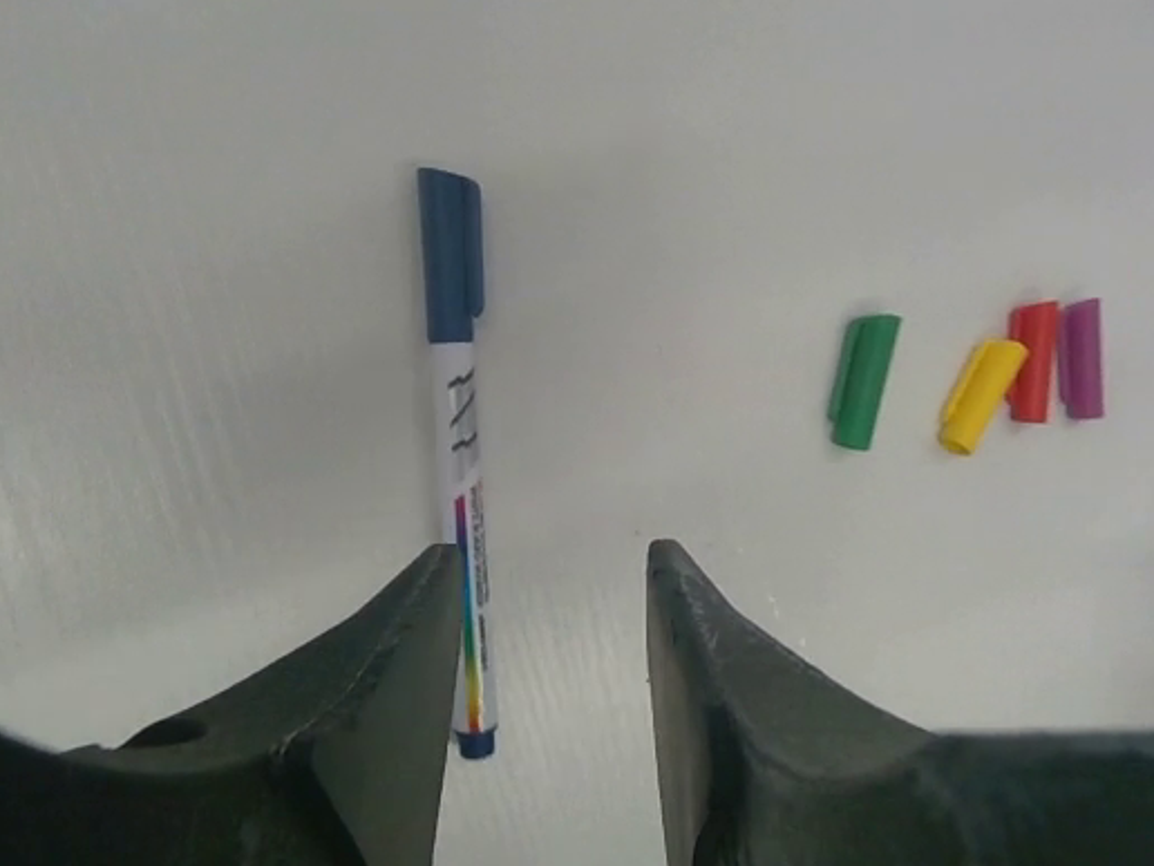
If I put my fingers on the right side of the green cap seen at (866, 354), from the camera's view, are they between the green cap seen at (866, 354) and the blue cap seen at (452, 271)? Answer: no
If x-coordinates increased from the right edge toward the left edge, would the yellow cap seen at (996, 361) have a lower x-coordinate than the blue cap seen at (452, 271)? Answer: yes
